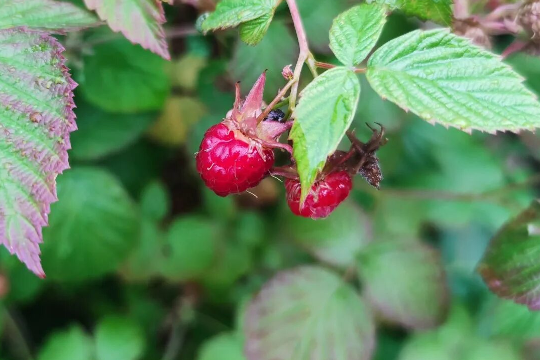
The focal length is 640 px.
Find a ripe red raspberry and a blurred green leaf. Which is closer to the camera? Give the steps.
Ripe red raspberry: at (240, 145), depth ≈ 13.2 cm
Blurred green leaf: at (89, 226), depth ≈ 22.5 cm
Depths: 13.2 < 22.5
Closer: ripe red raspberry
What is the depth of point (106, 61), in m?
0.208
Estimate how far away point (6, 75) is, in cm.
14.3
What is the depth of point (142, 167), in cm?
28.3
